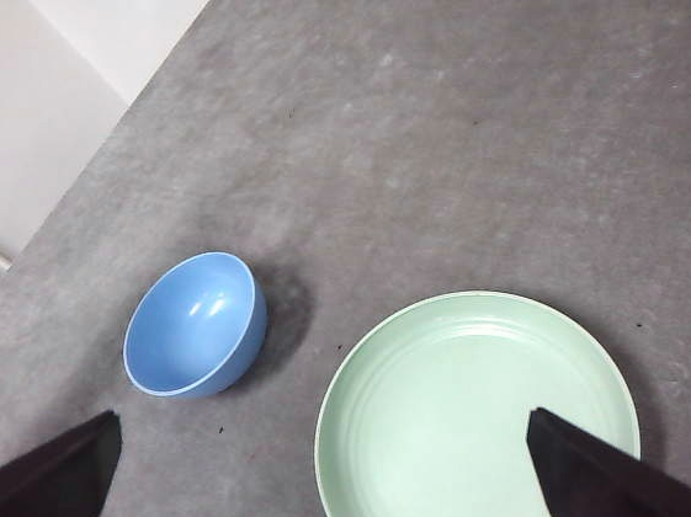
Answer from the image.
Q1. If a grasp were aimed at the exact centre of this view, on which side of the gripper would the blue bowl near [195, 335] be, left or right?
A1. left

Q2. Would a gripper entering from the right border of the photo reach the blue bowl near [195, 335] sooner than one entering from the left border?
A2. no

